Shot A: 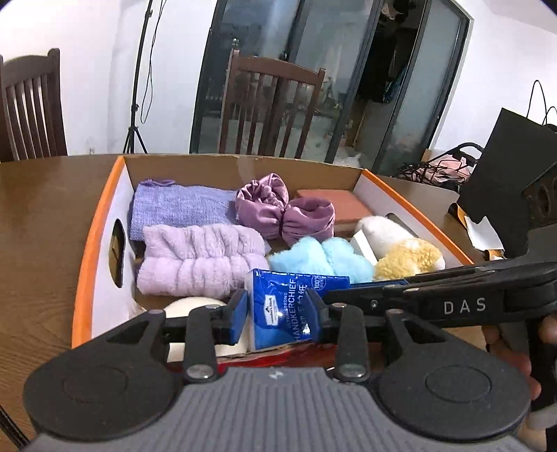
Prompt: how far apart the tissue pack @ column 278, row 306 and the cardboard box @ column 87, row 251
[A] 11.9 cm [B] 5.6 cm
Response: A

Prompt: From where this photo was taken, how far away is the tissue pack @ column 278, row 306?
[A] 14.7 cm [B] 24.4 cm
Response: A

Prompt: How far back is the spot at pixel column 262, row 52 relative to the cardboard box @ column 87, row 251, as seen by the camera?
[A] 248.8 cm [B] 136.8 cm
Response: B

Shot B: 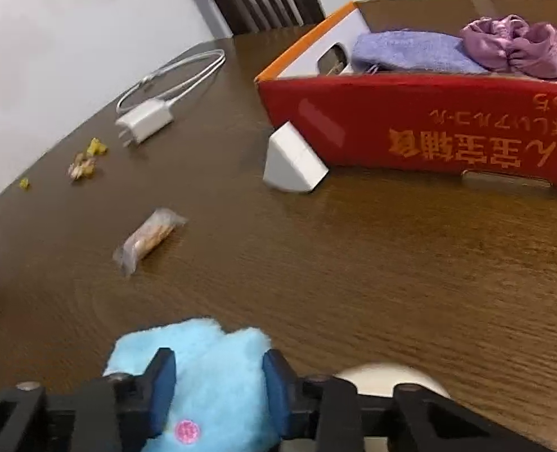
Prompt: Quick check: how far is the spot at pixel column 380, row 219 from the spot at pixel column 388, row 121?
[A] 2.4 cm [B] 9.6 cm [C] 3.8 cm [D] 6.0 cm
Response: D

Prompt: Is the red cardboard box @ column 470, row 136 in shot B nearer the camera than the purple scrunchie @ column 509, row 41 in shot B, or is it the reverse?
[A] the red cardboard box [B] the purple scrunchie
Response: A

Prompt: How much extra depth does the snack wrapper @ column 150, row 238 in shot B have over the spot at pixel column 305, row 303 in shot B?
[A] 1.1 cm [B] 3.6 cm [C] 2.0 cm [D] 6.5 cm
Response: D

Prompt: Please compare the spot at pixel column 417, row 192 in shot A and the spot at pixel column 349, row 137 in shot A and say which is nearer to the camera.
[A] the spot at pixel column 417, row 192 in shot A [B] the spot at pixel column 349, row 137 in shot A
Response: A

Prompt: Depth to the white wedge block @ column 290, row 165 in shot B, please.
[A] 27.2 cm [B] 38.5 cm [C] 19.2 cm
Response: A

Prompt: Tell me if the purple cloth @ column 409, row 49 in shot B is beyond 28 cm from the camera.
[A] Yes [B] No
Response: A

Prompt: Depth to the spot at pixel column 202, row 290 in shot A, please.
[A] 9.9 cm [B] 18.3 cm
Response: B

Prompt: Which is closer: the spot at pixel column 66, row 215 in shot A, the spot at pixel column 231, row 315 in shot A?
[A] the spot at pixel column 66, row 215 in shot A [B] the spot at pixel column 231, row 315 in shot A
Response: B

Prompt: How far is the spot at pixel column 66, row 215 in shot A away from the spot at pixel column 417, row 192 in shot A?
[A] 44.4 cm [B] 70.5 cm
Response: B

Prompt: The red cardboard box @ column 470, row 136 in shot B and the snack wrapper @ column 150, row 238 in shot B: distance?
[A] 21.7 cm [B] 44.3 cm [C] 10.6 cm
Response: A

